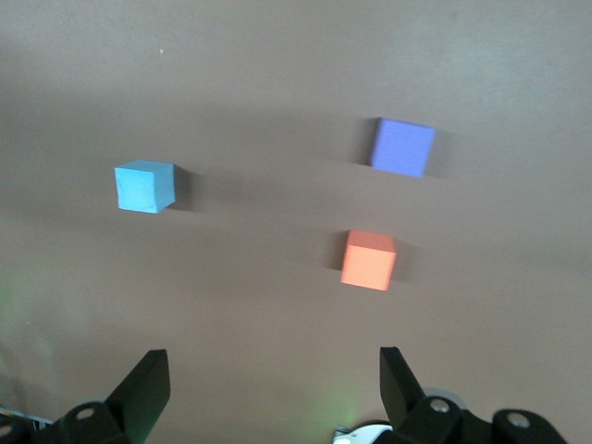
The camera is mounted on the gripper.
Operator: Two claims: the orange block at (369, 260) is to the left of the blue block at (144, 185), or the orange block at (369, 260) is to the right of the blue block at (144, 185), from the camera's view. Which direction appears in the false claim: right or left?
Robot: left
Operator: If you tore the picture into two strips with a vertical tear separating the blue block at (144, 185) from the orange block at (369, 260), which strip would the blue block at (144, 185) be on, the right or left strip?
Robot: left
